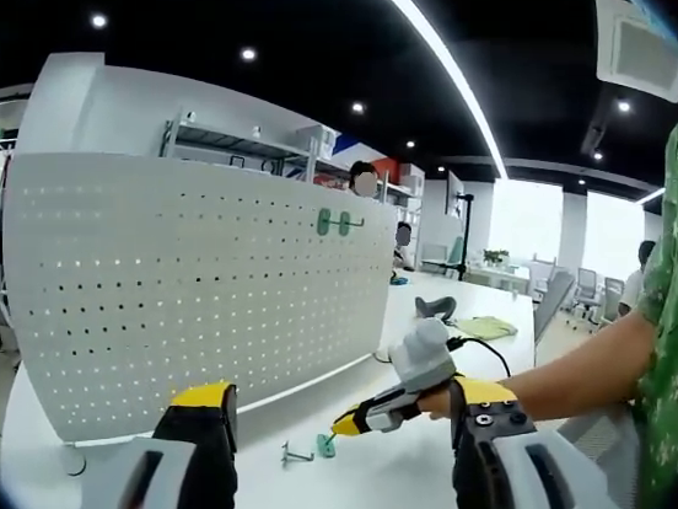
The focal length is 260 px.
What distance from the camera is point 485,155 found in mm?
4447

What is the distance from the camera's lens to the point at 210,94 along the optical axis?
87.50 inches

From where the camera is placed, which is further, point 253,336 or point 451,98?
point 451,98

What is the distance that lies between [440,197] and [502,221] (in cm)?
165.7

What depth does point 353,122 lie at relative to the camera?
3.933m

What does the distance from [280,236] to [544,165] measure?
5.511 metres

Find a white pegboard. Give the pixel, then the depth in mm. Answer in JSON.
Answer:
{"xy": [186, 282], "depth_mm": 273}

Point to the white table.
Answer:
(358, 492)

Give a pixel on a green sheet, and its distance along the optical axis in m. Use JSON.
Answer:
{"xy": [487, 326], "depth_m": 0.855}

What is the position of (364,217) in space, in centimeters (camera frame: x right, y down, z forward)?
(4.9, -7.4, 50.6)

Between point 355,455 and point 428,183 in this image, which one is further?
point 428,183

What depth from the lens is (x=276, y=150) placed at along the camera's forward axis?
2579 millimetres

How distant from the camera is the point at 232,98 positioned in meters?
2.442

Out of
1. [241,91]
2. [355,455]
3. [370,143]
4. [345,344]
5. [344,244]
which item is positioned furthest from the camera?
[370,143]

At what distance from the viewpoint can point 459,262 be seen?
84.87 inches

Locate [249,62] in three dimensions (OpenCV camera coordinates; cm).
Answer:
(-99.6, -217.2, 220.5)

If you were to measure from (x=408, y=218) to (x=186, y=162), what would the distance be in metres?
4.690

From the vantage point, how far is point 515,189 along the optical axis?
4.937m

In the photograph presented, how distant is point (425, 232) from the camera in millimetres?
6021

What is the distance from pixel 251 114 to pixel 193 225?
9.987 feet
